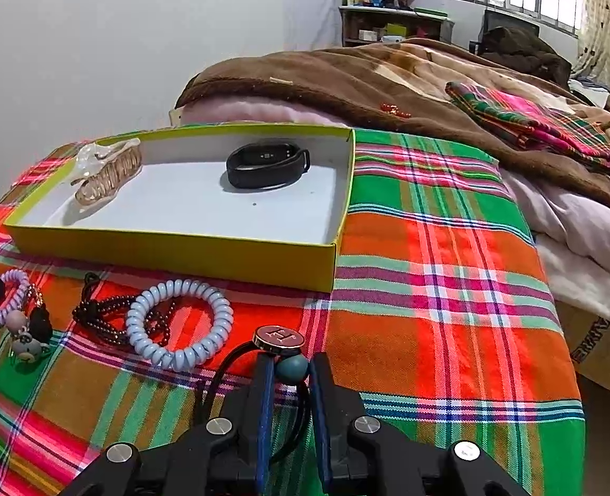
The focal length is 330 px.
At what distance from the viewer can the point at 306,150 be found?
25.1 centimetres

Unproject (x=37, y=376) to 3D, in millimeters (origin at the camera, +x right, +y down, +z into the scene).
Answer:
(-151, 68, 126)

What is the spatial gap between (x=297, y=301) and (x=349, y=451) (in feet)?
0.334

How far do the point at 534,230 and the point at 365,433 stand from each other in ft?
1.438

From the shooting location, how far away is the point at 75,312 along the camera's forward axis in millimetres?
145

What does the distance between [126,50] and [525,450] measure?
1.283 metres

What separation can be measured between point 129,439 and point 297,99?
18.27 inches

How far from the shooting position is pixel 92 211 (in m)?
0.240

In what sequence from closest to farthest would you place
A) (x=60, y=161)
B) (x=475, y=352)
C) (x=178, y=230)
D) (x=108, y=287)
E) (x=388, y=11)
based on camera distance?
(x=475, y=352), (x=108, y=287), (x=178, y=230), (x=60, y=161), (x=388, y=11)

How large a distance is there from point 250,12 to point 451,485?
5.547 feet

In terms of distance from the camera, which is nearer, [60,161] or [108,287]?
[108,287]

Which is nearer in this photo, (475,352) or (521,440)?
(521,440)

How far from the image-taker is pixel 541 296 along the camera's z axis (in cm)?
16.2

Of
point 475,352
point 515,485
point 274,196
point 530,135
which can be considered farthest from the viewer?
point 530,135

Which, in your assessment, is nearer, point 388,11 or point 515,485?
point 515,485

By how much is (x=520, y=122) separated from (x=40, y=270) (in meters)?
0.646

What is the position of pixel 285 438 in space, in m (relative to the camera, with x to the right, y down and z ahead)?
(-0.007, 0.075, 0.113)

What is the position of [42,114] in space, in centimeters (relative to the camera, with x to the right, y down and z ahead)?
(-77.3, -43.4, 67.9)

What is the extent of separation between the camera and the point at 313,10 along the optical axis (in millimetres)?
1605

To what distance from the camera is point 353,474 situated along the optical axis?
5.9cm

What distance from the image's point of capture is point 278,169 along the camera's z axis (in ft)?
0.779

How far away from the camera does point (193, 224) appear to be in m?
0.216

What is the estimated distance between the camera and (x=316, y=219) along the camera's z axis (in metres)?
0.215
